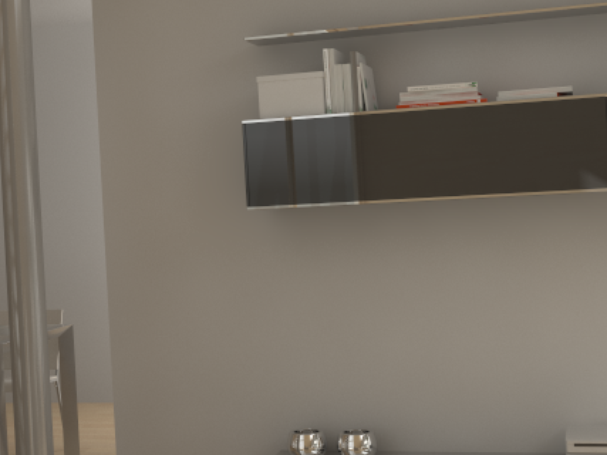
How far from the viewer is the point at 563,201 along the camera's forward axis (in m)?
4.46

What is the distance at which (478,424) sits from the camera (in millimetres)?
4542

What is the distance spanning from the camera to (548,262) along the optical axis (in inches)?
176

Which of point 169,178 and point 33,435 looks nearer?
point 33,435

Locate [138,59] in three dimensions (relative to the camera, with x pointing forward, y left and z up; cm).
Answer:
(475, 63, 64)

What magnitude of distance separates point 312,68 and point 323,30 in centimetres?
24

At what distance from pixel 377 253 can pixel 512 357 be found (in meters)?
0.58

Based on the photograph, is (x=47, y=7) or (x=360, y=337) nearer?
(x=360, y=337)

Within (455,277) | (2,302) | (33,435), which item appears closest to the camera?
(33,435)

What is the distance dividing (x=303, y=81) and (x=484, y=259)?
0.89 meters

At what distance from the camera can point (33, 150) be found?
3.93m

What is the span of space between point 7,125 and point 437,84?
5.06 ft

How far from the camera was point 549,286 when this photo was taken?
14.7 ft

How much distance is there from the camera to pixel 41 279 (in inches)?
155

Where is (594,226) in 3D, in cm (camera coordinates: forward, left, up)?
(444, -98, 1)

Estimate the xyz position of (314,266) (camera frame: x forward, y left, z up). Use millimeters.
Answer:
(4643, -38, -142)

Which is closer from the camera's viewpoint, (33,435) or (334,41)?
(33,435)

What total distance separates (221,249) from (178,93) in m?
0.61

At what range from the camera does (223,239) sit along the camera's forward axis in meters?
4.71

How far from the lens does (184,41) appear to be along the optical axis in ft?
15.5

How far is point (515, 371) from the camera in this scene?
4509 mm

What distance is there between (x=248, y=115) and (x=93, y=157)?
4345 millimetres

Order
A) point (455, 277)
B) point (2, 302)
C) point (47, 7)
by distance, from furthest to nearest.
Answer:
point (2, 302) > point (47, 7) > point (455, 277)
